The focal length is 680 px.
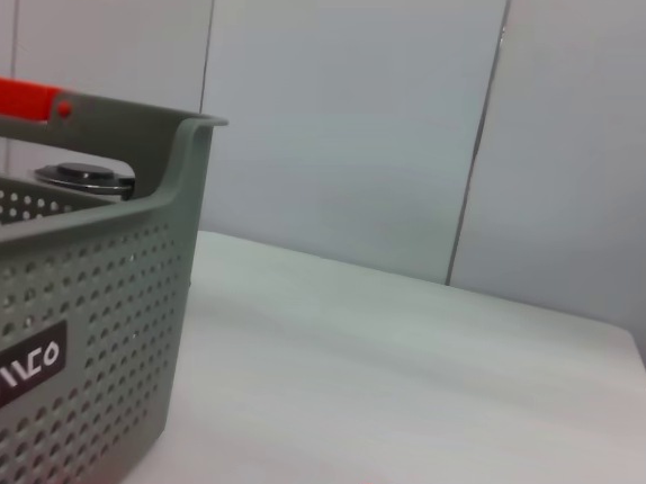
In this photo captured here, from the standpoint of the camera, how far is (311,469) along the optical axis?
0.408 m

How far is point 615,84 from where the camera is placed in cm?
81.6

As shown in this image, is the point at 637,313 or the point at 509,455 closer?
the point at 509,455

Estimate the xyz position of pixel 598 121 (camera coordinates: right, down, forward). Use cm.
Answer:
(32.6, -14.4, 82.7)

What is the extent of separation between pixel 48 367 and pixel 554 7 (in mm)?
749

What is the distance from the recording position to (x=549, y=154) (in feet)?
2.782

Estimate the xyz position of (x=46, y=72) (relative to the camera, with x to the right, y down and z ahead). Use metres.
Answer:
(-0.409, -0.251, 1.019)

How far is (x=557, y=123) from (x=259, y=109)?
0.389 m

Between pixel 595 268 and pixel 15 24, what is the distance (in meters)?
0.869

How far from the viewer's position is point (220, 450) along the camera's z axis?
0.414 meters

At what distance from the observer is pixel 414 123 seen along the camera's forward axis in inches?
35.03

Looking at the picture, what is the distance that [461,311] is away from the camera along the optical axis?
0.788m

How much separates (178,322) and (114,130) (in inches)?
5.09

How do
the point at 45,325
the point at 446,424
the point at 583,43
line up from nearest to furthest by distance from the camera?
the point at 45,325
the point at 446,424
the point at 583,43

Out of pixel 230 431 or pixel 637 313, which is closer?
pixel 230 431

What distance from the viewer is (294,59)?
92.4 cm

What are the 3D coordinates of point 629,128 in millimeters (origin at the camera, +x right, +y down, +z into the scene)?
(359, -133, 818)

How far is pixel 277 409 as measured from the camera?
1.572ft

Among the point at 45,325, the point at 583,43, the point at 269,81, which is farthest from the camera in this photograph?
the point at 269,81

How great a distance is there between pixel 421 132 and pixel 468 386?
1.345 ft

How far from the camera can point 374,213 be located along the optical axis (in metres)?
0.923

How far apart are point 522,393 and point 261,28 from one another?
0.600 metres

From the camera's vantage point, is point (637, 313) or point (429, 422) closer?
point (429, 422)
